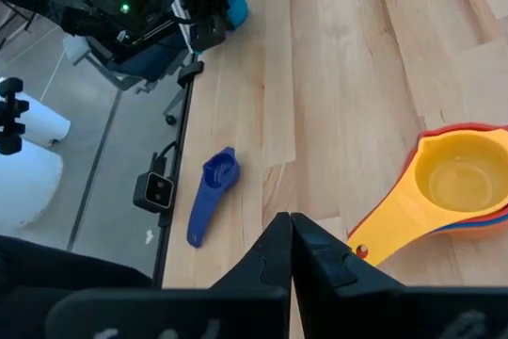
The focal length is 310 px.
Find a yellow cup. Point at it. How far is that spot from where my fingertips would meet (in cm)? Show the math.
Where the fingertips would meet: pixel (292, 223), depth ≈ 10.9 cm
Yellow cup: pixel (459, 183), depth ≈ 23.0 cm
Ahead = object depth − fingertip depth = 23.0 − 10.9 = 12.1 cm
Right of the fingertips ≈ 13.9 cm
Down from the fingertips ≈ -0.9 cm
Distance = √(ahead² + right² + down²) = √(12.1² + 13.9² + (-0.9)²) = 18.5 cm
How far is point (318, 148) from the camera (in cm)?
35.9
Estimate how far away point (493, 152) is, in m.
0.215
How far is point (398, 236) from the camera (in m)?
0.220
